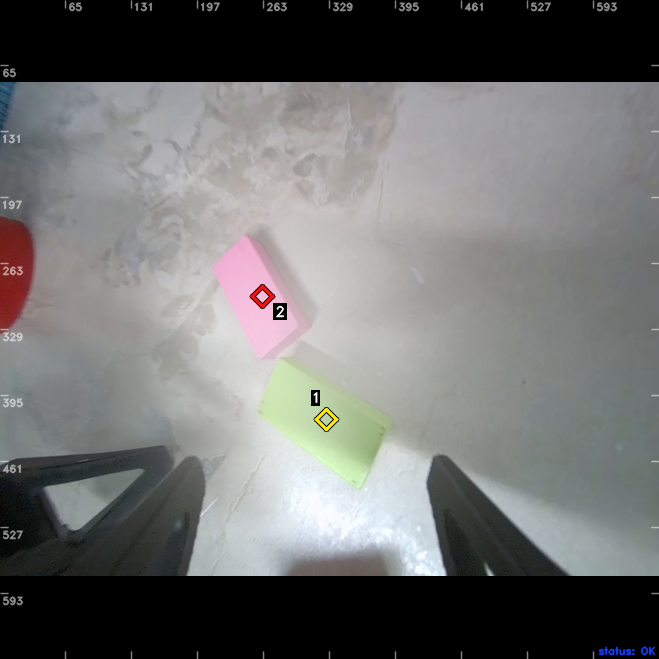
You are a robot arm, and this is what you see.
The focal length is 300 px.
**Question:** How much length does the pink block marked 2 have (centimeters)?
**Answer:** 6.2cm

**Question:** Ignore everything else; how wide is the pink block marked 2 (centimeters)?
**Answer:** 3.1cm

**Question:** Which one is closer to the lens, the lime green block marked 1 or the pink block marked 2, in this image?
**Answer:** the lime green block

